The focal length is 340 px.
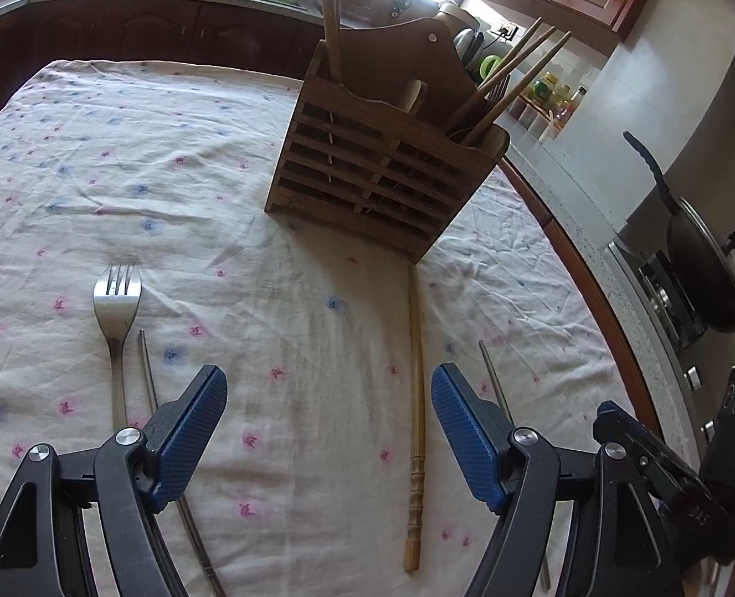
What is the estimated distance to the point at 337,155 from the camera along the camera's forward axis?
0.219 m

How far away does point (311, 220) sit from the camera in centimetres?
27.0

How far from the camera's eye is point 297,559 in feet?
0.416

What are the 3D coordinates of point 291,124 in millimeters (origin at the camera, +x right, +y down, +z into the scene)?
(-48, -114, 200)

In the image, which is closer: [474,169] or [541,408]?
[474,169]

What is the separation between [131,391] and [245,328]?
0.248 feet

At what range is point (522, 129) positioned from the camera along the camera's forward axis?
2.872ft

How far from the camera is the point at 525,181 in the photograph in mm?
588

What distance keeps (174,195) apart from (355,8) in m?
1.499

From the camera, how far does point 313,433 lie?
0.171 meters

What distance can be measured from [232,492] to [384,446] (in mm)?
88

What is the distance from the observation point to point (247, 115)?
0.329 meters

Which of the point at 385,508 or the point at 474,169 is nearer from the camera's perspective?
the point at 385,508

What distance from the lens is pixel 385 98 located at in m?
0.235

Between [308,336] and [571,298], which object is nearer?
[308,336]

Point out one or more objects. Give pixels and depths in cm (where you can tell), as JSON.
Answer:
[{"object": "metal chopstick", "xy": [149, 375], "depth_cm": 14.4}, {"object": "black pan", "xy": [703, 270]}, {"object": "slatted wooden utensil holder", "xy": [381, 176], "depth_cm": 23.5}, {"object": "wooden chopstick", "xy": [416, 403], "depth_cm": 21.0}, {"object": "metal fork", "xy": [117, 303], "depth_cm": 14.4}]

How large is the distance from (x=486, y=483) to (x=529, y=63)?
159.0 centimetres

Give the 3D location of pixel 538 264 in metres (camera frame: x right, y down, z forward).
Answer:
(0.236, -0.043, 0.427)
